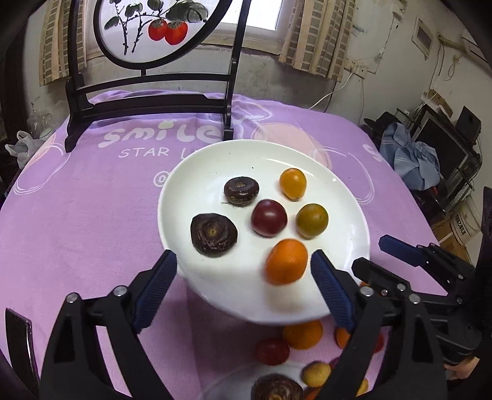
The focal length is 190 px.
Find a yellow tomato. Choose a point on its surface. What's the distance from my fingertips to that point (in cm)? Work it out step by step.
Where the fingertips would meet: at (242, 252), depth ≈ 13.1 cm
Yellow tomato: at (293, 183), depth ≈ 23.5 cm
Ahead = object depth - fingertip depth = 23.5 - 13.1 = 10.4 cm
Right of the fingertips ≈ 6.4 cm
Down from the fingertips ≈ -5.9 cm
Distance = sqrt(ahead^2 + right^2 + down^2) = sqrt(10.4^2 + 6.4^2 + (-5.9)^2) = 13.6 cm
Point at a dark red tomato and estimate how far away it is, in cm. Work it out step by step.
Location: (269, 218)
Edges: (253, 209), (284, 228)
Size in the image = sqrt((284 - 253)^2 + (228 - 209)^2) = 36 px
Physical size ≈ 3.7 cm
Distance = focal length * physical size / size in the image = 190 * 3.7 / 36 = 19.5 cm
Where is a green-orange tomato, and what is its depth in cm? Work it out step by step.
Location: (312, 220)
Edges: (296, 230), (326, 210)
Size in the image = sqrt((326 - 296)^2 + (230 - 210)^2) = 36 px
Physical size ≈ 3.9 cm
Distance = focal length * physical size / size in the image = 190 * 3.9 / 36 = 20.6 cm
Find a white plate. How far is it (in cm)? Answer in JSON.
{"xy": [215, 277], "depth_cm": 16.6}
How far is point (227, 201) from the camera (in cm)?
23.1
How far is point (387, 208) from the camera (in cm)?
28.1
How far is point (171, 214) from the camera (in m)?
0.185
